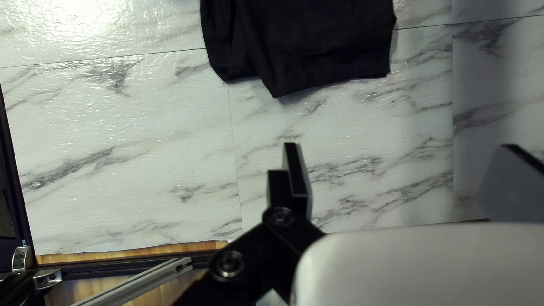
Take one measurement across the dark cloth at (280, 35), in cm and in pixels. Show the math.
True size ≈ 24.7 cm
Edges: (203, 35), (391, 35)
Apparent size = 391 − 203 = 188 px
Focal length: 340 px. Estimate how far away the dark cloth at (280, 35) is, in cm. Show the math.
Distance = focal length × true size / apparent size = 340 × 24.7 / 188 = 44.7 cm
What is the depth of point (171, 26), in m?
0.450
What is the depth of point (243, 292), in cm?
9.5
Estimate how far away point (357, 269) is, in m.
0.071
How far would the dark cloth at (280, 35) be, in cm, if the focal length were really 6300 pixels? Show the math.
Distance = focal length × true size / apparent size = 6300 × 24.7 / 188 = 827.7 cm
